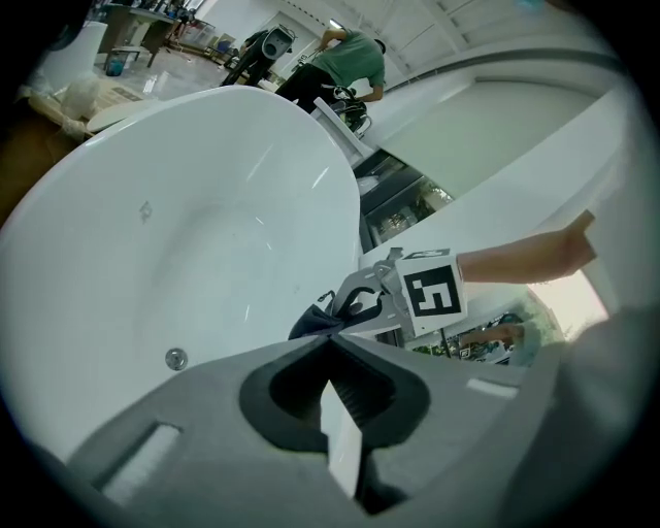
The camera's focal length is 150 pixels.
Question: The spot at (x=418, y=260) or the cloth at (x=309, y=323), which one's closer?
Answer: spot at (x=418, y=260)

Question: The spot at (x=422, y=162) closer than 120cm to the lens? (yes/no)
Answer: yes

Question: depth check: the spot at (x=429, y=224) vs the spot at (x=234, y=238), which is farther
Answer: spot at (x=234, y=238)

Question: In this photo, does the spot at (x=442, y=183) lie less than 24cm from the point the shot was taken from? (yes/no)
Answer: no

